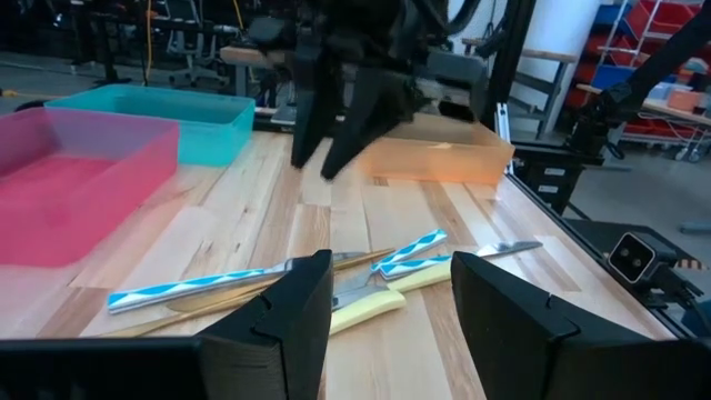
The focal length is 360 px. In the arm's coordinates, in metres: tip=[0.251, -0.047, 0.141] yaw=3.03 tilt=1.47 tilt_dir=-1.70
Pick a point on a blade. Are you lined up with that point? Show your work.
Blade: at (507, 248)
Spot straight below the gripper: below the image
Error right in the image ~ 0.185 m
Error up in the image ~ 0.266 m
Image right, in the arm's axes = (cos(yaw), sin(yaw)) = (cos(3.03), sin(3.03)) = (-0.994, 0.111)
Image up, in the arm's axes = (-sin(yaw), cos(yaw)) = (-0.111, -0.994)
Move = error right * image right + error up * image up = 0.185 * (-0.994, 0.111) + 0.266 * (-0.111, -0.994) = (-0.213, -0.244) m
New position = tip + move = (0.251, -0.047) + (-0.213, -0.244) = (0.038, -0.291) m
Length of the move = sqrt((-0.213)**2 + (-0.244)**2) = 0.324 m
Lined up (within 0.02 m)? 0.324 >= 0.02, so no
